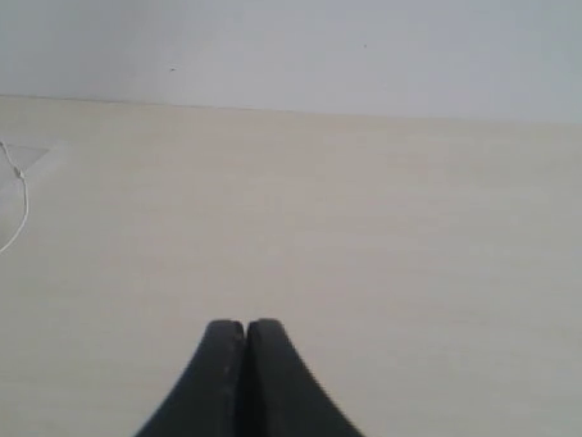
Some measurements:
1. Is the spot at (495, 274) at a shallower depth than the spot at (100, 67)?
Yes
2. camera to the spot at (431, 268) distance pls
Estimated at 47.3 cm.
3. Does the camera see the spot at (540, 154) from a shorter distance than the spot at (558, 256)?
No
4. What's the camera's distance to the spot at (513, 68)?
It's roughly 67.1 cm from the lens.
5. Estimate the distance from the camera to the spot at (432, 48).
Approximately 66.0 cm.
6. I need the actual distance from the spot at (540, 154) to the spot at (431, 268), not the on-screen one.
Looks like 24.5 cm.
